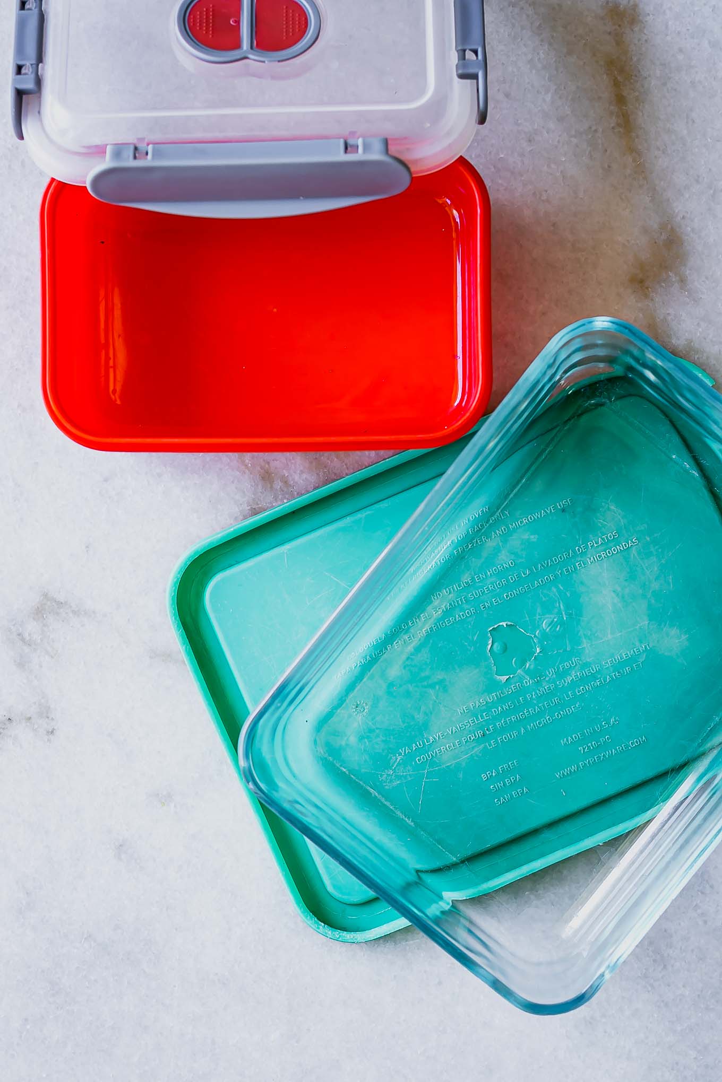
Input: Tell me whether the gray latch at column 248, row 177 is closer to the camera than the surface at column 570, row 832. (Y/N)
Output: Y
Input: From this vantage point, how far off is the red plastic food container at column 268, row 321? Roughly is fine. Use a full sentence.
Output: From where the picture was taken, the red plastic food container at column 268, row 321 is about 49 cm away.
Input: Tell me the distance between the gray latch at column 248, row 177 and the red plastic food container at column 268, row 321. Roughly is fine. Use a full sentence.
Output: In the real scene, the gray latch at column 248, row 177 and the red plastic food container at column 268, row 321 are separated by 7 cm, point to point.
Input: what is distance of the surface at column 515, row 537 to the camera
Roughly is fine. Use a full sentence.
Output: In this image, the depth of the surface at column 515, row 537 is roughly 50 cm.
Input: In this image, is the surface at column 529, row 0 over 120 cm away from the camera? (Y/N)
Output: N
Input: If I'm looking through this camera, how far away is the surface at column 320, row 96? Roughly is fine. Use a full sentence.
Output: Along the camera's viewing axis, the surface at column 320, row 96 is 43 cm out.
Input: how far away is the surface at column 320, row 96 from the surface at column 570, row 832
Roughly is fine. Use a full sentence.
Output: Between the surface at column 570, row 832 and the surface at column 320, row 96, the distance is 28 cm.
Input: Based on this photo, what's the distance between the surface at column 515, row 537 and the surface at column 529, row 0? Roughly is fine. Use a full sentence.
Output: The distance from the surface at column 515, row 537 to the surface at column 529, row 0 is 20 cm.
